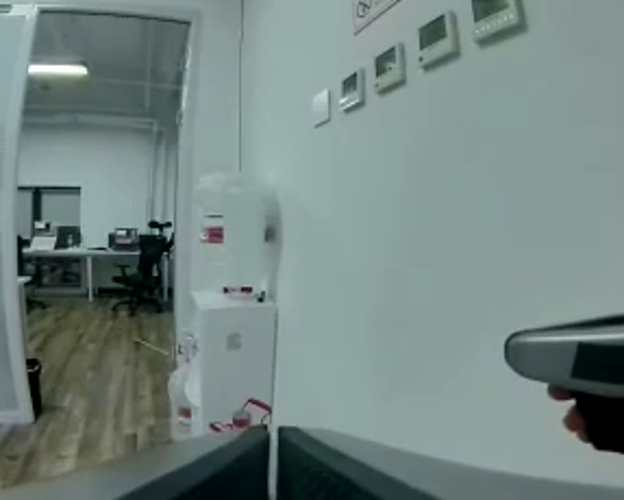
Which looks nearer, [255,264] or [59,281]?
[255,264]

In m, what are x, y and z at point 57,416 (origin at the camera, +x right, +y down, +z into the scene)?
(-1.470, 0.977, 1.442)

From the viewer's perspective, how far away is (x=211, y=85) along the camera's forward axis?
168.9cm

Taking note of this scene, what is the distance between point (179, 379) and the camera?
1.40m

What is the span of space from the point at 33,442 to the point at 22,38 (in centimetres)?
219.0

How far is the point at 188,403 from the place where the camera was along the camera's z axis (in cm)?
140.1

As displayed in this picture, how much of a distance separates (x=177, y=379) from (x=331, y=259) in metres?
1.05

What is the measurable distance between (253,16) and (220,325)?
1547 millimetres

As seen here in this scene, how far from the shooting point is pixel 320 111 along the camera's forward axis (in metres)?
0.93

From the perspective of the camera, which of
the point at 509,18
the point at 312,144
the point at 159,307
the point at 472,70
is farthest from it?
the point at 159,307

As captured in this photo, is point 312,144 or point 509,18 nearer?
point 509,18

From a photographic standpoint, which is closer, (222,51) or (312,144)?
(312,144)

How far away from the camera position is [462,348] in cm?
51.7

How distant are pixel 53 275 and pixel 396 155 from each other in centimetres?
536.1

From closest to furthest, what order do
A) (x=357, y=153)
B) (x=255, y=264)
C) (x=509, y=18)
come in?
1. (x=509, y=18)
2. (x=357, y=153)
3. (x=255, y=264)

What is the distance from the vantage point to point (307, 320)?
0.99 m

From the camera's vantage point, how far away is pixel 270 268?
124.0 centimetres

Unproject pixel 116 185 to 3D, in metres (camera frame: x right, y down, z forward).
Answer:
(-2.755, -0.950, 4.136)

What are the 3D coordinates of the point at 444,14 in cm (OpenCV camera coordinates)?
(24.8, -42.5, 51.6)

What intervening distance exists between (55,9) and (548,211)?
2.34 meters

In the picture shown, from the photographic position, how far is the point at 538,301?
41.0 cm

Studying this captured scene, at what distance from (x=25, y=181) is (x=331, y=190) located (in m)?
4.85

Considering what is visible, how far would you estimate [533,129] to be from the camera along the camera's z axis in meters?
0.41
